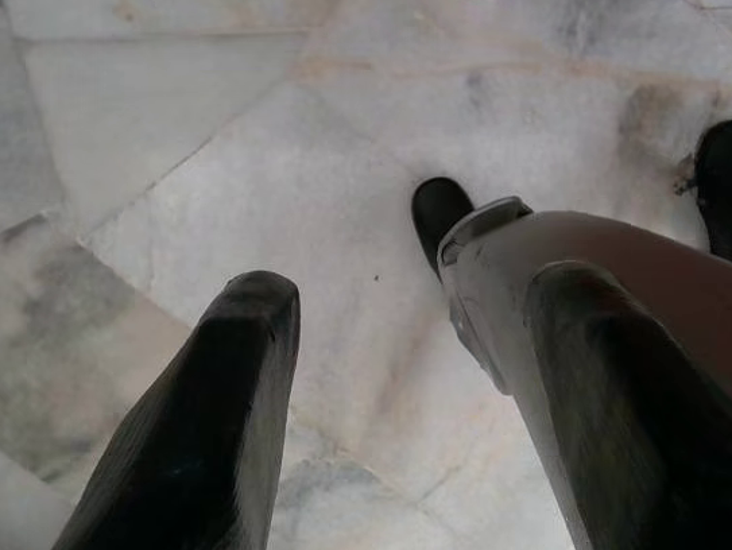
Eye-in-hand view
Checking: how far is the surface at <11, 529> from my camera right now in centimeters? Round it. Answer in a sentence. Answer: I'd estimate 75 cm.
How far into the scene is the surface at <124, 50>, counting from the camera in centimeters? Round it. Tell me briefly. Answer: Close to 61 cm.
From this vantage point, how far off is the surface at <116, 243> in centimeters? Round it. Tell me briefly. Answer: Roughly 65 cm.
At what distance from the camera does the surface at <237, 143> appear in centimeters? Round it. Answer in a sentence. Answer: I'd say 62 cm.
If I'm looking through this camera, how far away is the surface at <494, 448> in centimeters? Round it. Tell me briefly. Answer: Around 66 cm.
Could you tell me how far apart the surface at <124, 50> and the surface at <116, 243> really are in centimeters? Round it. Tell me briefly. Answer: About 22 cm.
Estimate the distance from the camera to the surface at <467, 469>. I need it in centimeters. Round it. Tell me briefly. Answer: About 67 cm from the camera.
